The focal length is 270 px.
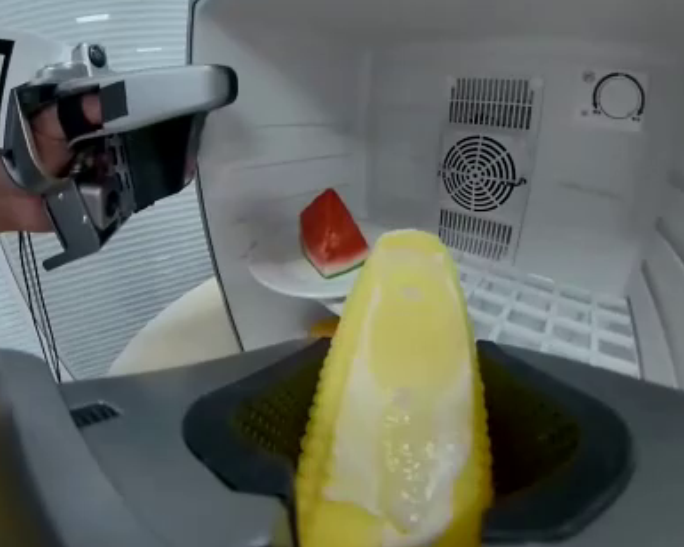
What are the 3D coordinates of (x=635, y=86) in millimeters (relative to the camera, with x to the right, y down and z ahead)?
(228, -141, 98)

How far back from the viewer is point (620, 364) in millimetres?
119

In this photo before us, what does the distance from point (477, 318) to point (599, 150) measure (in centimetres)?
18.5

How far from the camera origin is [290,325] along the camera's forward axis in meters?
0.384

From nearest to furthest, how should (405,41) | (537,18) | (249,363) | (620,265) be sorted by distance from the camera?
(249,363) → (537,18) → (620,265) → (405,41)

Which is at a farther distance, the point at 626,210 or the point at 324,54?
the point at 324,54

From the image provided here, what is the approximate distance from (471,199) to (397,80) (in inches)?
6.71

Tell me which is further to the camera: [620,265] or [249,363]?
[620,265]

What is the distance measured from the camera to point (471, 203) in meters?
0.254

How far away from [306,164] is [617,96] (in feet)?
1.064

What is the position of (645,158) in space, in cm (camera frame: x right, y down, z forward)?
(24.5, -8.2, 11.8)

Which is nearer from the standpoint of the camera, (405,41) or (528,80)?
(528,80)

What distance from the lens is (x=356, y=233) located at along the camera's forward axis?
0.799 ft

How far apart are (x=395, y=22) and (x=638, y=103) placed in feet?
0.754

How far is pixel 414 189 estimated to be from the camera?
309mm

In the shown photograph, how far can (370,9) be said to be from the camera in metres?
0.153

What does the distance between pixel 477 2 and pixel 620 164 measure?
0.599 feet

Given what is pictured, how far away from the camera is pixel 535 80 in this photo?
15.9cm

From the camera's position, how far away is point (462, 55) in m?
0.194

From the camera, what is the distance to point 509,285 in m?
0.221

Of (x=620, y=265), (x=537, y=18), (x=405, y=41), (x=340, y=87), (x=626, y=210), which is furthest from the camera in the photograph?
(x=340, y=87)

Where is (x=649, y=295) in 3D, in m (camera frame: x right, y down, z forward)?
(0.222, 0.032, 0.123)

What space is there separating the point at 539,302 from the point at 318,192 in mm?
273
